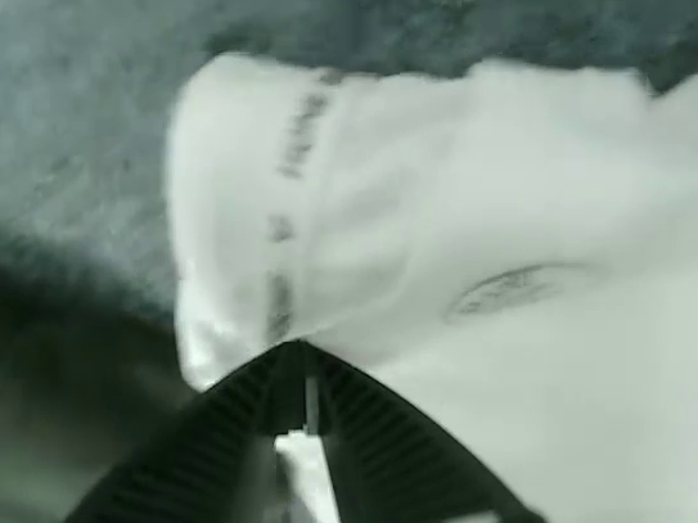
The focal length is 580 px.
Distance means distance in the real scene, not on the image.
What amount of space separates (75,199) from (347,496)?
7.8cm

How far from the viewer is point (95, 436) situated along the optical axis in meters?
0.112

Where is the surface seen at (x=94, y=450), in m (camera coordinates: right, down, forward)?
(-0.049, 0.037, 0.112)

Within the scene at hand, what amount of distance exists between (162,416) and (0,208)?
0.054 meters

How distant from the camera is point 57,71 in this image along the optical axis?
0.348 ft

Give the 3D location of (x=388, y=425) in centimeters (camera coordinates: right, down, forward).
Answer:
(0.7, 2.9, 10.3)

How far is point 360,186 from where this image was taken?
107 mm

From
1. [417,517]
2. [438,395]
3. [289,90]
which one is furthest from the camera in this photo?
[438,395]

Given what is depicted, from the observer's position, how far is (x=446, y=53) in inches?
4.25

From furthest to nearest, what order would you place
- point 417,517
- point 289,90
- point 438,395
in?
point 438,395, point 289,90, point 417,517

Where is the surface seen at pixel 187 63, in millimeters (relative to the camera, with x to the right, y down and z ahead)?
(-30, -37, 107)

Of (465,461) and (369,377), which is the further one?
(369,377)

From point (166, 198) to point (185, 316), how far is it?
0.083 feet

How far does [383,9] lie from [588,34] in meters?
0.038

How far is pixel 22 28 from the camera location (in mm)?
103

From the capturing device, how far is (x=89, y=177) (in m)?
0.115

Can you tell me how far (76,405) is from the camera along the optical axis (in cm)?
11.0

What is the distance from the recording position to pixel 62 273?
0.405ft

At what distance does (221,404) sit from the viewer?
10.7cm

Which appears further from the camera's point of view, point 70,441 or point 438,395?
point 438,395

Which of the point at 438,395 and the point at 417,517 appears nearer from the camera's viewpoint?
the point at 417,517

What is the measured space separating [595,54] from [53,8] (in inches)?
3.88

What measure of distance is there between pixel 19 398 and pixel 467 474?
8.1cm
